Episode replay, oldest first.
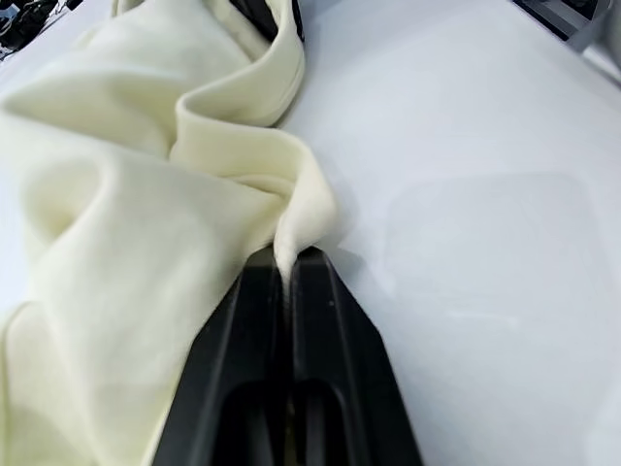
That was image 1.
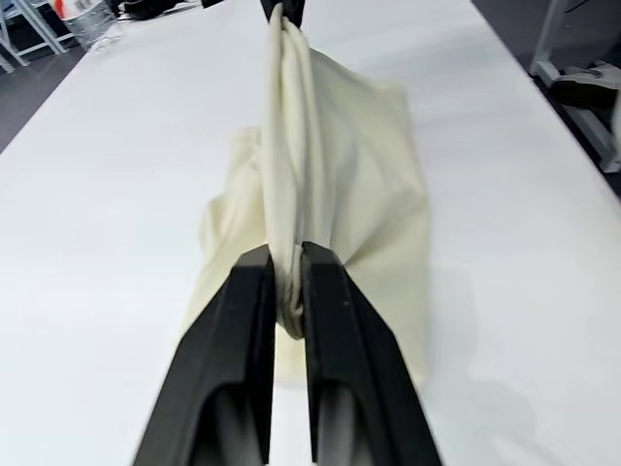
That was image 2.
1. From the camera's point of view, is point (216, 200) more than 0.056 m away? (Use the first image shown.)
Yes.
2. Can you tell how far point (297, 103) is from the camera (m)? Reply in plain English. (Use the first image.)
About 0.131 m from the camera.
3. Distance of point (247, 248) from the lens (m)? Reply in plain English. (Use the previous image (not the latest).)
0.088 m, roughly.
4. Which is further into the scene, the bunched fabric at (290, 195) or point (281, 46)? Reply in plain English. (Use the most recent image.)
I'd go with point (281, 46).
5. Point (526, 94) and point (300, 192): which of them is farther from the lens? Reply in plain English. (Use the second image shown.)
Point (526, 94) is farther.
